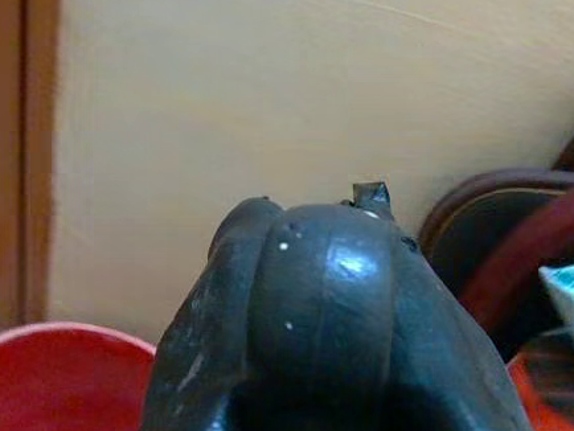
**Question:** How far back from the lens is the spot at column 466, row 206?
**Answer:** ~526mm

**Question:** ok so the spot at column 60, row 111 and the spot at column 538, row 402, which one is further away from the camera in this shot
**Answer:** the spot at column 60, row 111

**Question:** Compute the depth of the spot at column 127, row 115 in camera coordinates.
**Answer:** ~531mm

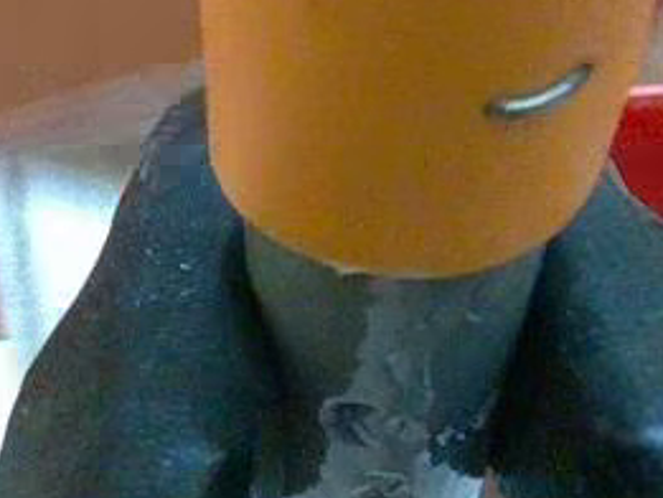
**Question:** How far back from the lens is the spot at column 392, row 245?
**Answer:** ~61mm

**Question:** Compute the depth of the spot at column 389, row 473 in camera coordinates.
**Answer:** ~79mm

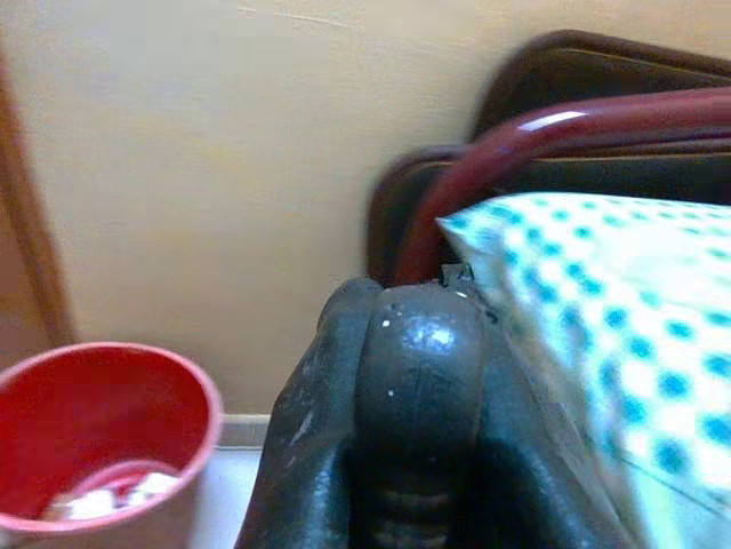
**Question:** How far back from the lens is the spot at column 388, row 509?
**Answer:** ~60mm

**Question:** Compute the depth of the spot at column 314, row 87 in camera coordinates.
**Answer:** ~516mm

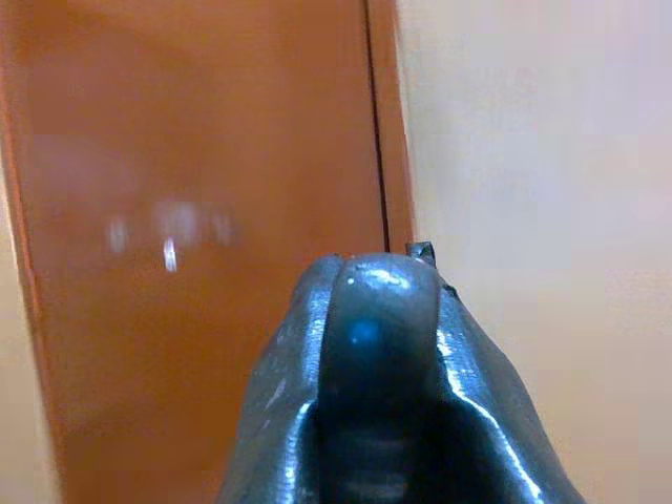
**Question:** How far back from the lens is the spot at column 373, row 306?
**Answer:** ~58mm

**Question:** Compute the depth of the spot at column 438, row 139 in camera coordinates.
**Answer:** ~531mm

